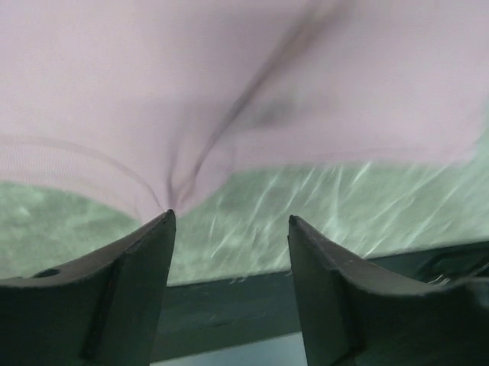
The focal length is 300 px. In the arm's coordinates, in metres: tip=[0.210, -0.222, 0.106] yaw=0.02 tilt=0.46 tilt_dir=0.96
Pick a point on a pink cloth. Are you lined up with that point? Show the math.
Pink cloth: pixel (119, 89)
Spot straight below the gripper: (201, 147)
Offset right in the image ≈ -0.051 m
Offset up in the image ≈ 0.047 m
Image right, in the arm's axes = (cos(yaw), sin(yaw)) = (cos(0.02), sin(0.02)) = (1.000, 0.020)
Image up, in the arm's axes = (-sin(yaw), cos(yaw)) = (-0.020, 1.000)
Move = offset right × image right + offset up × image up = -0.051 × (1.000, 0.020) + 0.047 × (-0.020, 1.000) = (-0.052, 0.046) m
Goal = tip + move = (0.210, -0.222) + (-0.052, 0.046) = (0.158, -0.176) m
Length of the move = √((-0.052)² + 0.046²) = 0.069 m
Lined up (within 0.02 m)? 0.069 ≥ 0.02, so no
